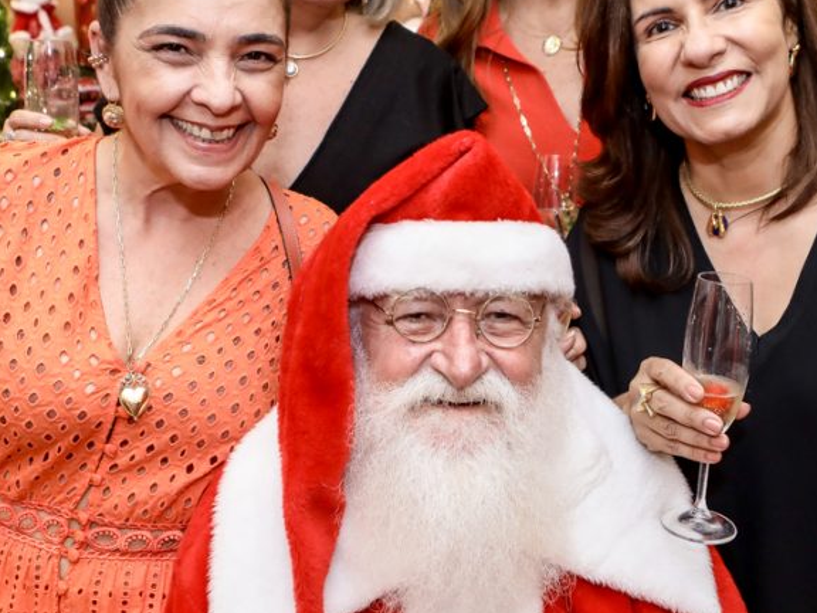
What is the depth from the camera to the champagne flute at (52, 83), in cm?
252.1
